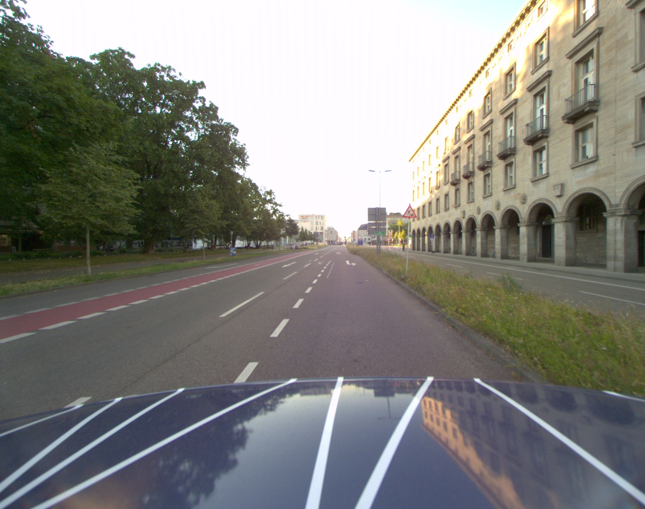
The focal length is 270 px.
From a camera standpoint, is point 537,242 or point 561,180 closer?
point 561,180

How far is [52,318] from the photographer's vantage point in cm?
704

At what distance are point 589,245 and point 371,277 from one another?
61.1ft

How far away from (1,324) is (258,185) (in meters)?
54.8

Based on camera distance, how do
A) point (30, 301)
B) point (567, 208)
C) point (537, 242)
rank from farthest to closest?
point (537, 242) → point (567, 208) → point (30, 301)

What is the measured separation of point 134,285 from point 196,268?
7511 mm

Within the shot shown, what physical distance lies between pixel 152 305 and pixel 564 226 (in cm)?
2283

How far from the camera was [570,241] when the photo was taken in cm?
1631

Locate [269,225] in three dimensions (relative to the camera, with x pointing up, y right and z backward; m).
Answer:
(4.61, -8.09, -41.78)

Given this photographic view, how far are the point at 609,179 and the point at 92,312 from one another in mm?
23293

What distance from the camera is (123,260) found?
22.6 meters

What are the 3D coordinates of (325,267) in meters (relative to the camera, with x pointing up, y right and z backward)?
(-0.85, 0.23, -17.94)

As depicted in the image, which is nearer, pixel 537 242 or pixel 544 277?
pixel 544 277

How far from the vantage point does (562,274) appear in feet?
46.9

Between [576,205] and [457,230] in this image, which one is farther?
[457,230]

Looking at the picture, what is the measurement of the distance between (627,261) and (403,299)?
1466 cm

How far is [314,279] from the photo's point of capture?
12520mm

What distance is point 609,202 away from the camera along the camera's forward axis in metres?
13.4

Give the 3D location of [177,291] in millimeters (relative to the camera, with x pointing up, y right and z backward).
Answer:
(-1370, -5331, -10362)

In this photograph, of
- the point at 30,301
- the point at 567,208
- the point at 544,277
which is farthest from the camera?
the point at 567,208

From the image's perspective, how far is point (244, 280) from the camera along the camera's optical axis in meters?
12.8

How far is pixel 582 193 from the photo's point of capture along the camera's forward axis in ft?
49.3

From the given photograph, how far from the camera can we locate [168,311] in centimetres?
722
